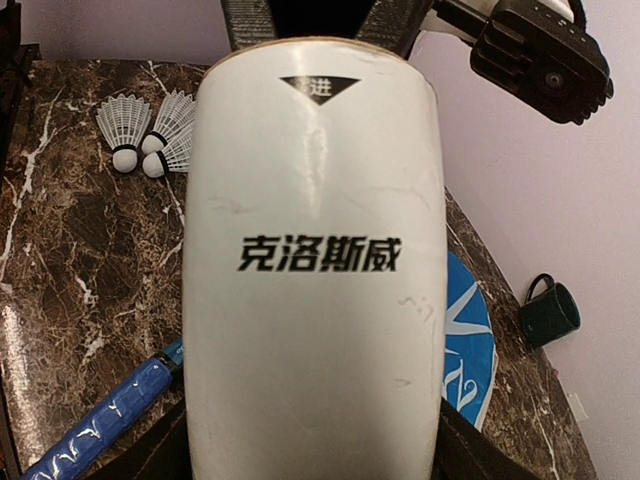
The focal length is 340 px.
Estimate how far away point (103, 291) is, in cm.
24.6
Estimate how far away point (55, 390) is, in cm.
18.4
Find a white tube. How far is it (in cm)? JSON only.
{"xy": [314, 360], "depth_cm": 5.2}
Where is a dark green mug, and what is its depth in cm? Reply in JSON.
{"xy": [550, 315], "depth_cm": 44.5}
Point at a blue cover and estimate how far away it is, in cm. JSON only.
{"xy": [470, 354], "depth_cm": 37.2}
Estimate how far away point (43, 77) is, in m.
0.333
